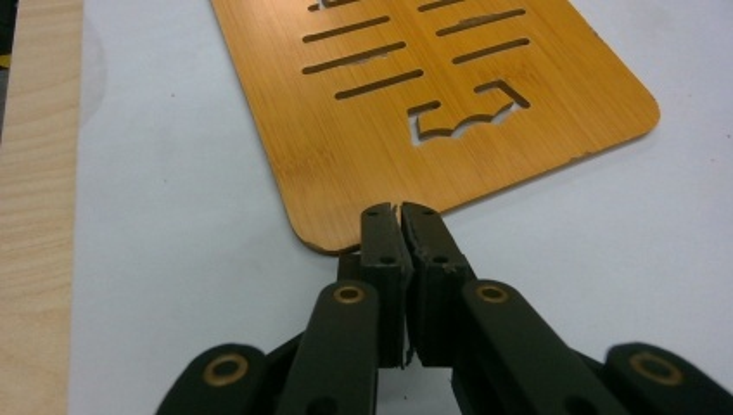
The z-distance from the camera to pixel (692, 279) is 11.4 cm.
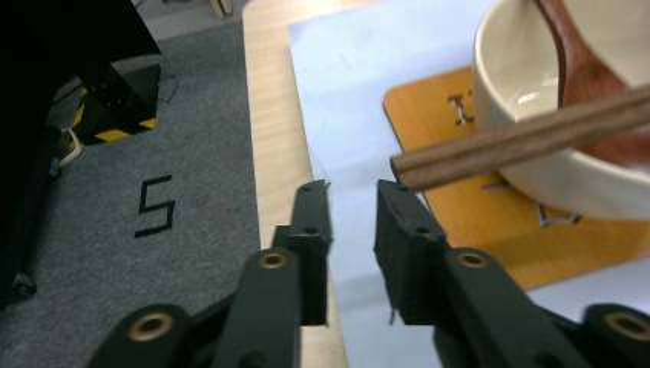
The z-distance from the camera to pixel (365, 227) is 18.0 cm.
